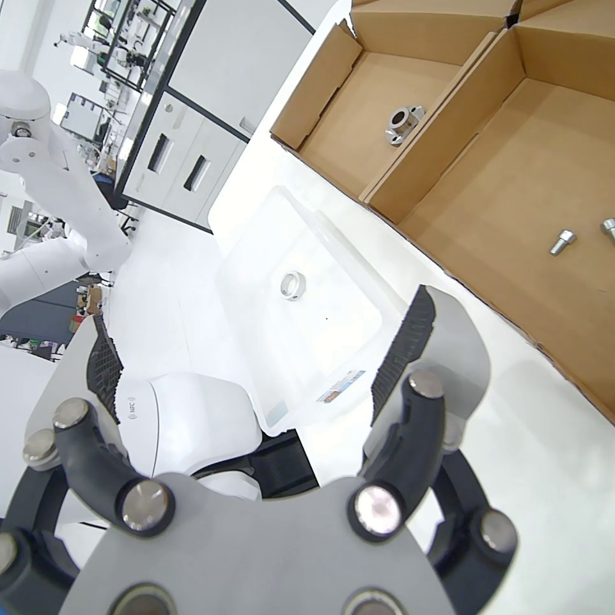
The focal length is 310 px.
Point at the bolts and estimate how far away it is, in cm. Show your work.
Position in the image: (562, 243)
Opposite edges: (550, 253), (572, 231)
Span in pixels = sqrt((572 - 550)**2 + (253 - 231)**2) = 31 px
Physical span ~ 2.4 cm
Depth = focal length * physical span / span in pixels = 310 * 2.4 / 31 = 24.0 cm
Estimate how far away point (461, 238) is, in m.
0.32
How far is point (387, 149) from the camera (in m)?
0.43
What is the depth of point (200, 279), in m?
2.71
